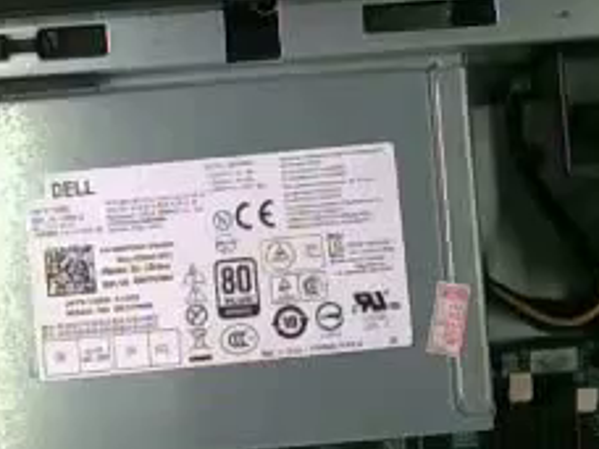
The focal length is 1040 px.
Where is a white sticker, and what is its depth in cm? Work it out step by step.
Location: (245, 258)
Opposite edges: (32, 278), (403, 245)
Size in pixels = sqrt((403 - 32)**2 + (278 - 245)**2) = 372 px
Real size ~ 7.7 cm
Distance from the camera = focal length * real size / size in pixels = 1040 * 7.7 / 372 = 21.5 cm
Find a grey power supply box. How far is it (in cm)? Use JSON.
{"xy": [187, 266], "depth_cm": 21.5}
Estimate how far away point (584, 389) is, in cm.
33.9
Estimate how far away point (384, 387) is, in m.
0.215
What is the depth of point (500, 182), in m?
0.367
